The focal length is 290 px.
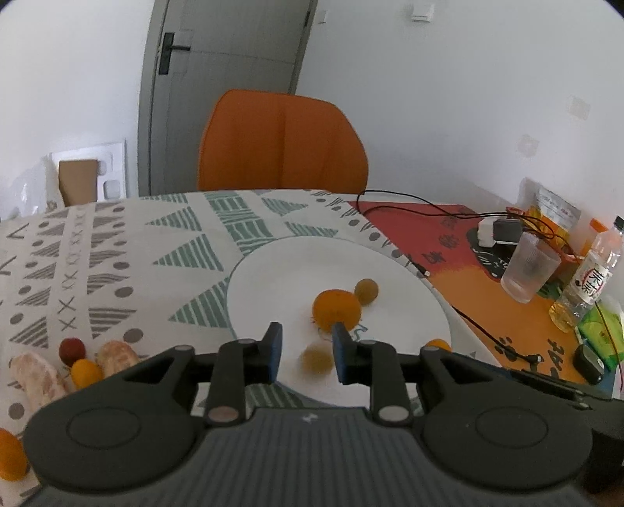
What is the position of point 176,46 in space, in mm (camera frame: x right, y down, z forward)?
(-665, -1078, 1043)

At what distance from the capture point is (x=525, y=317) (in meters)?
0.368

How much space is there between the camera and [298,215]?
17.12 inches

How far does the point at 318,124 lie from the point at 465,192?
0.489m

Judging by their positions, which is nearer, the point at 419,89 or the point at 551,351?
the point at 551,351

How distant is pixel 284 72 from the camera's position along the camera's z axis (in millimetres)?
1414

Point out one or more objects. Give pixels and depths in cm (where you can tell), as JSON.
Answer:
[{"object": "bottle", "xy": [589, 281]}, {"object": "small brown fruit", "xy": [367, 289], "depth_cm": 29.3}, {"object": "orange chair", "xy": [283, 144], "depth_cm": 73.2}, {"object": "plastic cup", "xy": [529, 269], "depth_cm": 37.3}, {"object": "white plate", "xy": [293, 273], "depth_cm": 29.3}]

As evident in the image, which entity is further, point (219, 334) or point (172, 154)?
point (172, 154)

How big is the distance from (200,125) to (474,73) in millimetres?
1338

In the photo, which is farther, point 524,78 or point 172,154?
point 172,154

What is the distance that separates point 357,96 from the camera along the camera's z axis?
111.3cm

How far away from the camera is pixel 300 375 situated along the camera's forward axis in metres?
0.202

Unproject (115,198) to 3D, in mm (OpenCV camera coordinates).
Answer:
(-1077, -349, 1323)

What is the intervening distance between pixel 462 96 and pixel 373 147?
451 mm

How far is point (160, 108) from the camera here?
121.0cm

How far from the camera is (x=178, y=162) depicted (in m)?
1.441

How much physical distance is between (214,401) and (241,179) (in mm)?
649

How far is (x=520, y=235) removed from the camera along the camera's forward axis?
0.481m
